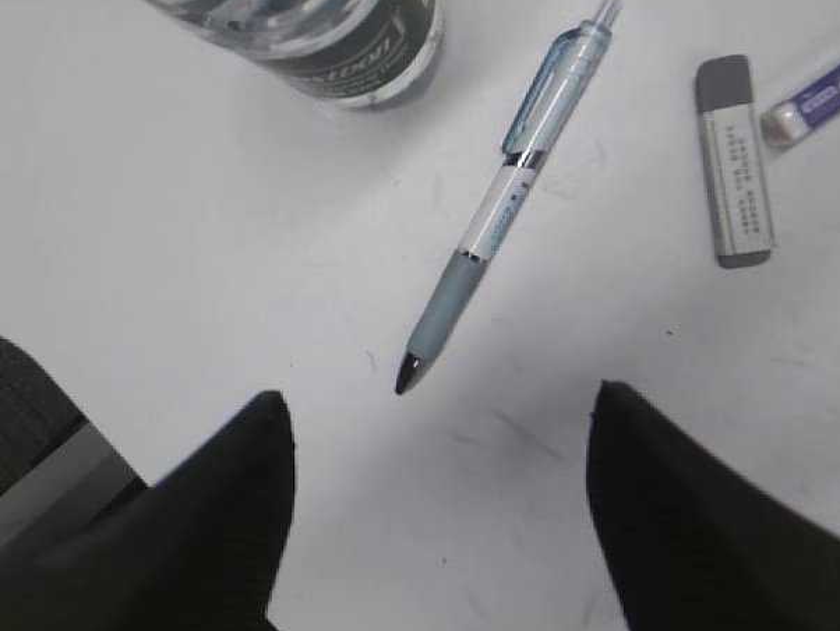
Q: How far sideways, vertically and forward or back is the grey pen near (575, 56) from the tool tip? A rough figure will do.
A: Right by 2 inches / up by 2 inches / forward by 5 inches
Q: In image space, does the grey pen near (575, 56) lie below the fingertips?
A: No
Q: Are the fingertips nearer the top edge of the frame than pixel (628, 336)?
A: No
